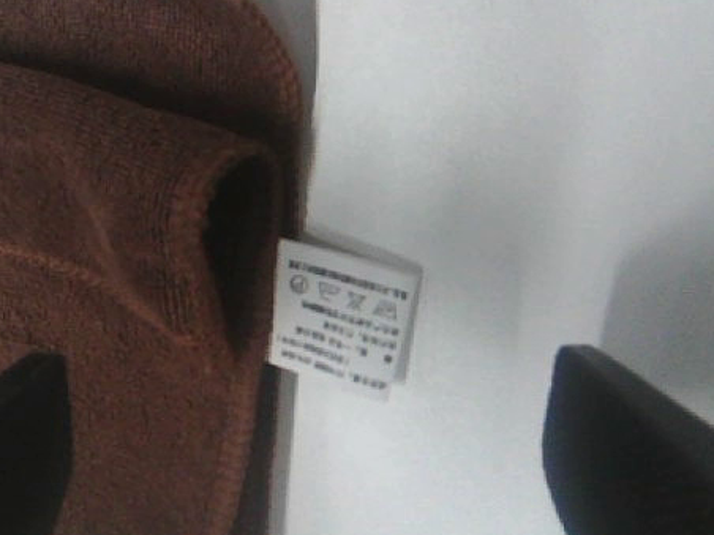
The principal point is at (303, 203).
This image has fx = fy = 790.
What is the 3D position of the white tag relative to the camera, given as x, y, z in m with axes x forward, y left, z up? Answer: (0.139, -0.007, -0.018)
